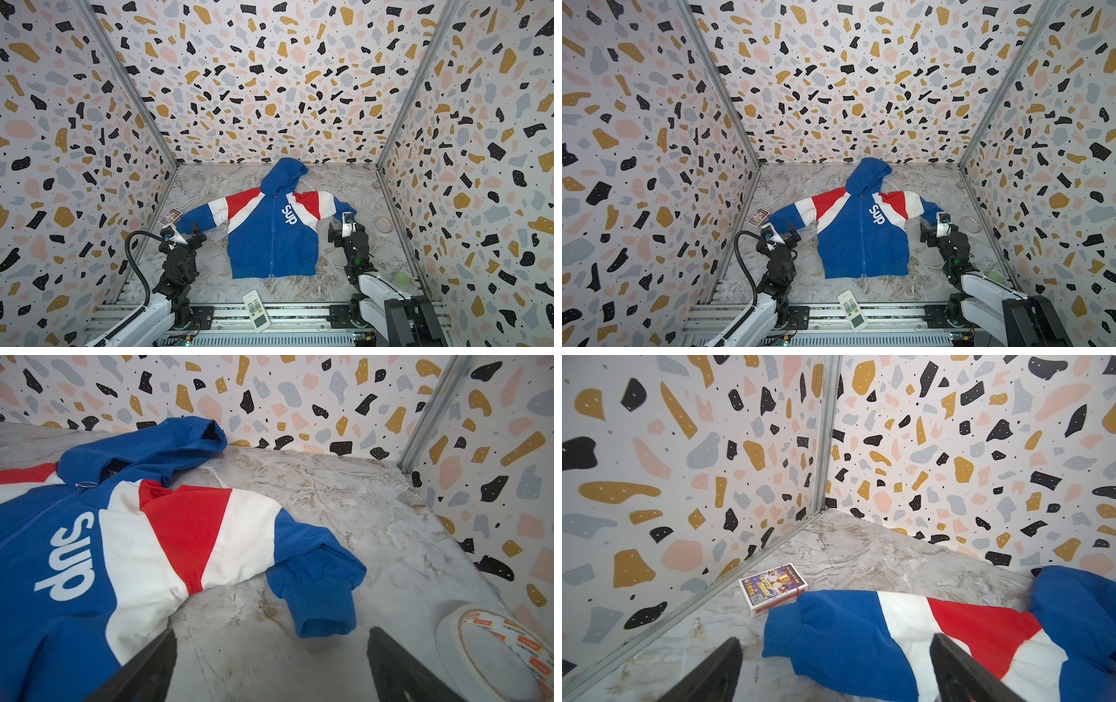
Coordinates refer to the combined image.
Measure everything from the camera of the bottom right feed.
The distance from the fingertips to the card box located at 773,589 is 21.6 cm.
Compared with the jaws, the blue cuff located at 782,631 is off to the left.
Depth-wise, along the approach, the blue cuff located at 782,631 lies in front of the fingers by 9.7 cm.
